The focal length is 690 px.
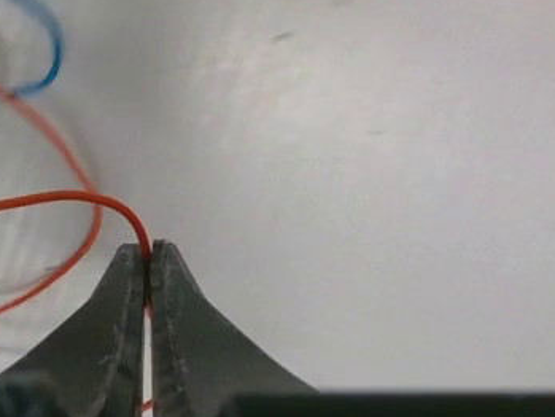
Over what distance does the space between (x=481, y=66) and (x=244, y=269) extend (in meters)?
0.083

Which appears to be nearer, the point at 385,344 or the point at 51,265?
the point at 51,265

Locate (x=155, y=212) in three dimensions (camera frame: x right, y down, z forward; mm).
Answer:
(-34, 1, 181)

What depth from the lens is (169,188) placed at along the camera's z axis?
0.180 metres

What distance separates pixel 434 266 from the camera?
0.207 meters

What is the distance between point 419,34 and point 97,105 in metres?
0.085

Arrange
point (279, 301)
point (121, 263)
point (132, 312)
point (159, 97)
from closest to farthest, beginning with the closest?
point (132, 312), point (121, 263), point (159, 97), point (279, 301)

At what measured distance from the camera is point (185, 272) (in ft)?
0.399

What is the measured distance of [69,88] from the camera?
0.543 ft

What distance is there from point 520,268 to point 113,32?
0.439 ft

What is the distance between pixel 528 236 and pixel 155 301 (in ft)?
0.448

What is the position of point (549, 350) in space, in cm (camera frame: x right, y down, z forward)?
(7.9, 4.2, 22.5)

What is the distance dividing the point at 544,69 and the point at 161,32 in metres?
0.103

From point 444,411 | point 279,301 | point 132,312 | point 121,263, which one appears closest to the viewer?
point 444,411

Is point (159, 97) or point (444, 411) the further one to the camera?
point (159, 97)

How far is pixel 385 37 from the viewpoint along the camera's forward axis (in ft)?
0.596

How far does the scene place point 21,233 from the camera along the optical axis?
17.4 cm

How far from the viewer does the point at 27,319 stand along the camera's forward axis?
18.2 centimetres

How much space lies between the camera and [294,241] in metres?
0.194

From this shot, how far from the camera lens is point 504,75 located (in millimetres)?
193

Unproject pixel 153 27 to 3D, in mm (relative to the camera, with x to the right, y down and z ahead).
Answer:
(-32, -45, 166)

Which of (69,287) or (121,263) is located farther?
(69,287)

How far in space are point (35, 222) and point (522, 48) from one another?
5.36 inches
